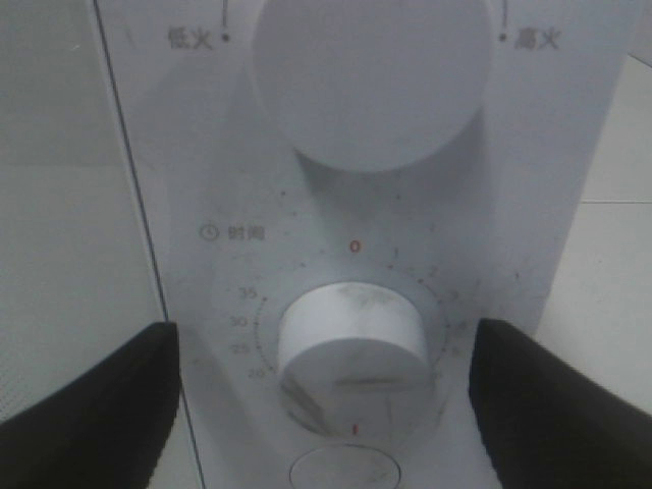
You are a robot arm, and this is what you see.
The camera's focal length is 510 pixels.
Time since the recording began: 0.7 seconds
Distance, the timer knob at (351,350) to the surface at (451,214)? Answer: ~3.7 cm.
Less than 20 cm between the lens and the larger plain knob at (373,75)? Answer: Yes.
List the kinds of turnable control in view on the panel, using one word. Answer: Knobs
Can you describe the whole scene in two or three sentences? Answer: A pale control panel with Chinese labels has a large round knob at the top and a smaller knob below it, surrounded by numbers. Below the smaller knob is an oval outline. Two dark gripper fingers reach in from the left and right edges.
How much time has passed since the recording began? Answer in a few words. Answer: 0.7 seconds
